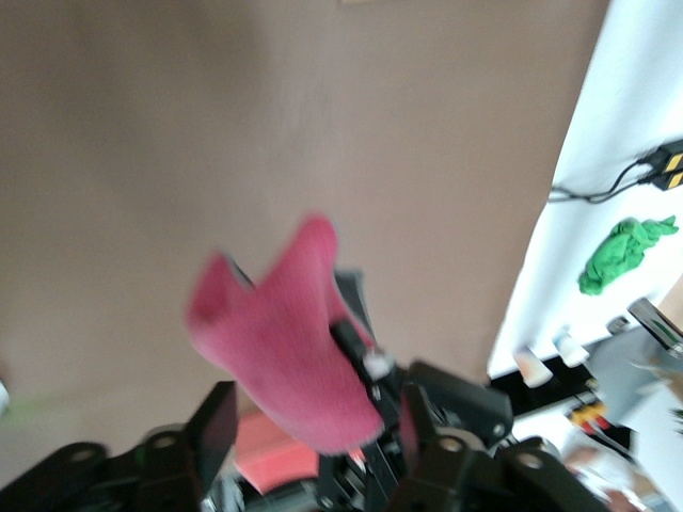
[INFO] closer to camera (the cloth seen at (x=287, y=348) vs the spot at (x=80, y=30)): the cloth seen at (x=287, y=348)
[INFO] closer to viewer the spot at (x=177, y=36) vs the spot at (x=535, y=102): the spot at (x=177, y=36)
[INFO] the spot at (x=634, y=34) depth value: 54.6 cm
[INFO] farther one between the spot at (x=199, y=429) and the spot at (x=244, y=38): the spot at (x=244, y=38)
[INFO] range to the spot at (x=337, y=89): 47.3 cm
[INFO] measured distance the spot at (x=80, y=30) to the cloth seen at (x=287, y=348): 35.9 cm
